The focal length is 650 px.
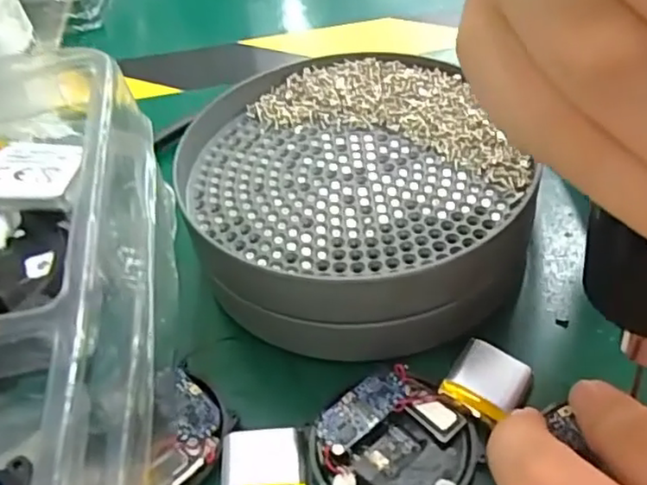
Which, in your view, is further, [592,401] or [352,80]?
[352,80]

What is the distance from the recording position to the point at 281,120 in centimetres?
23.8

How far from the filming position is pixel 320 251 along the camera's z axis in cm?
19.3

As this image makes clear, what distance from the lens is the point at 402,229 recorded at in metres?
0.195

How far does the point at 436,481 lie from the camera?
0.165m

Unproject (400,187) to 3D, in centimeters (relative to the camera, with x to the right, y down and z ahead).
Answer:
(2.5, -1.8, 20.9)

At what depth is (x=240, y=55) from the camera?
1.109ft

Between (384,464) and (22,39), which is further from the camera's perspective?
(22,39)

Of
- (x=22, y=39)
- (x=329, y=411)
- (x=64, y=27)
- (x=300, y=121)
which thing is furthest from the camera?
(x=64, y=27)

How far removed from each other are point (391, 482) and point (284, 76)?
152 mm

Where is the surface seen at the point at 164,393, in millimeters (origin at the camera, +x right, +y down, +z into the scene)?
(-44, 43, 189)

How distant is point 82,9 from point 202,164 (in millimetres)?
187

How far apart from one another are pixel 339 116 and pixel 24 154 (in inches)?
4.64

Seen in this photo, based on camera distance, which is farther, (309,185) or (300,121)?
(300,121)

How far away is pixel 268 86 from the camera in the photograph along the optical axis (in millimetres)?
247

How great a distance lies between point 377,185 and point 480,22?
9.7cm

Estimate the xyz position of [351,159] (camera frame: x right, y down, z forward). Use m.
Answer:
(0.010, -0.028, 0.221)

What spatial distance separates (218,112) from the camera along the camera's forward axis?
24.0 centimetres

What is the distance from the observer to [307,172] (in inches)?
8.62

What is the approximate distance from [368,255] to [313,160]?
0.162 feet

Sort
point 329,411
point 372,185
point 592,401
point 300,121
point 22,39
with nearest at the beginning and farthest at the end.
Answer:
point 592,401, point 329,411, point 372,185, point 300,121, point 22,39

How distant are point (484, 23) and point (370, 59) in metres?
0.133

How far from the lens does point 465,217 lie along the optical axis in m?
0.196
